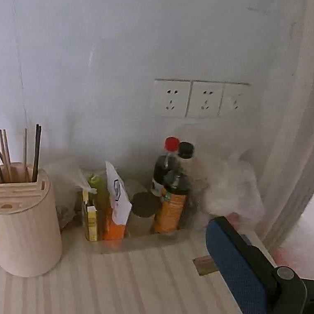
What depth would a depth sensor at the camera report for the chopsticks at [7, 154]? 42.0 cm
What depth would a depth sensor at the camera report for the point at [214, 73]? 53.9 cm
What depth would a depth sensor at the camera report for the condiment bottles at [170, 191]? 51.2 cm
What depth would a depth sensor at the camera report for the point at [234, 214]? 55.5 cm
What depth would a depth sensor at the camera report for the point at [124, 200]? 45.4 cm
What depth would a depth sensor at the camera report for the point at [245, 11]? 47.6 cm
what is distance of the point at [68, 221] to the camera 56.1 cm
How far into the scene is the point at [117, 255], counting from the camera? 53.4 cm
